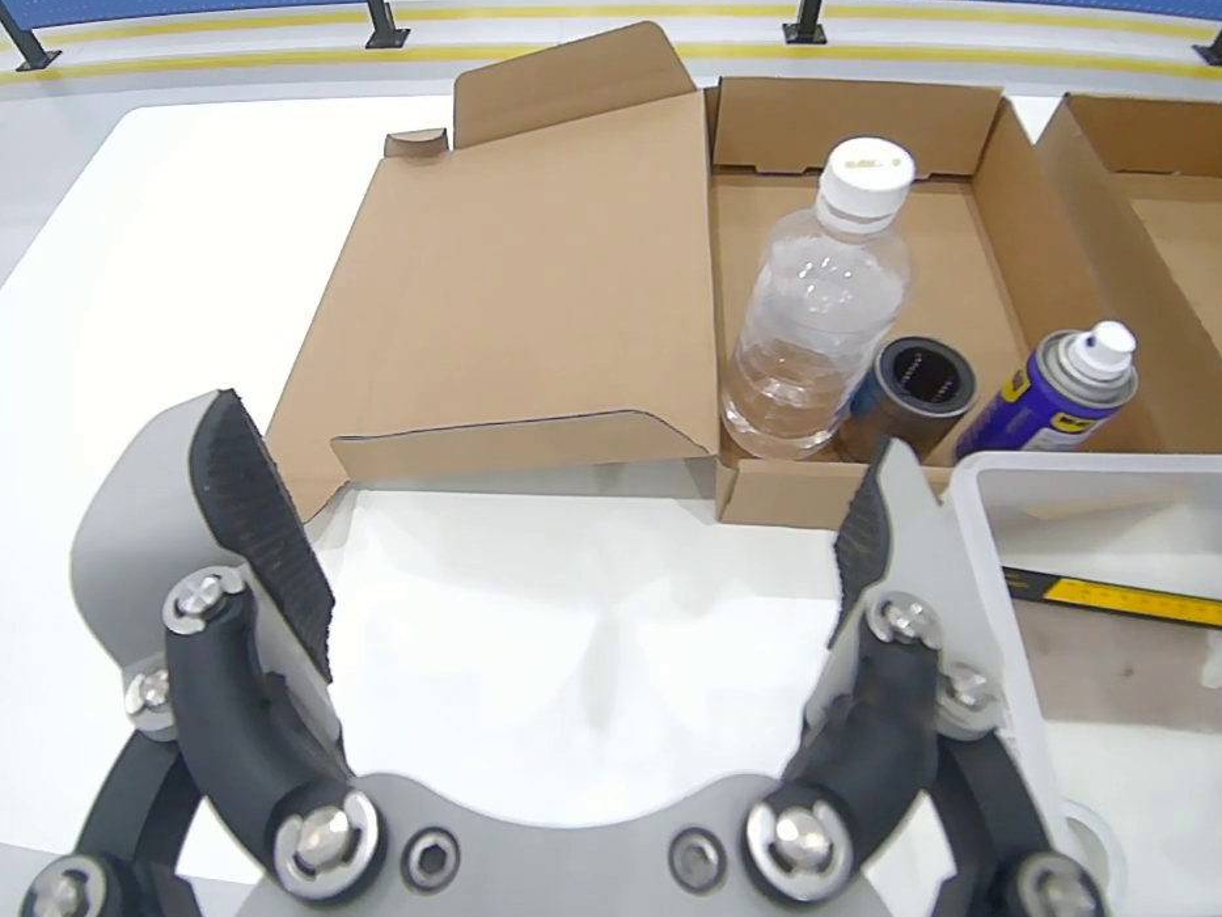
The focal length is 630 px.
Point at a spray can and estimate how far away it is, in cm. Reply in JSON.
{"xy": [1074, 381], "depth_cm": 27.3}
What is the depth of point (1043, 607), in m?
0.312
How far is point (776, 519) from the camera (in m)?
0.336
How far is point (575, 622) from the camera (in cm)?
32.3
